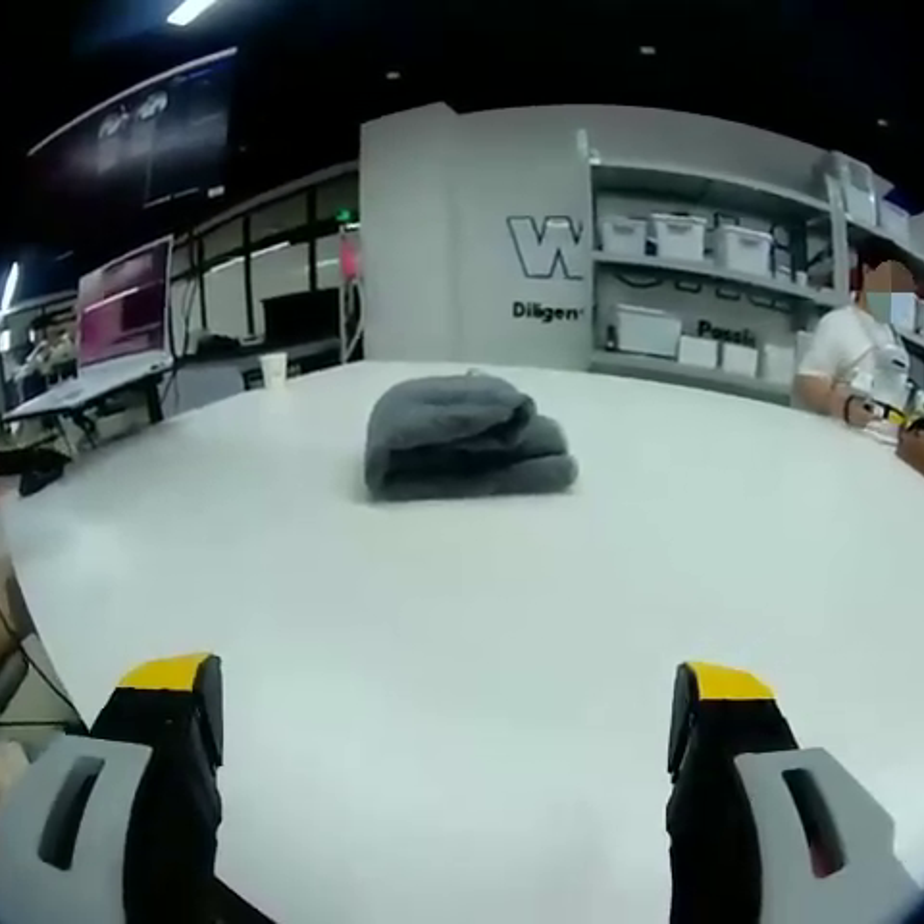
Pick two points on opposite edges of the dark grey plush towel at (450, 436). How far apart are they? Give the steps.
Physical size ≈ 18.4 cm
Edge pixels: (366, 441), (558, 430)
Apparent size = √((558 − 366)² + (441 − 430)²) = 192 px
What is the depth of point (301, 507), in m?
0.368
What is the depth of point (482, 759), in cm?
14.2
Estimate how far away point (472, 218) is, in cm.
243.8
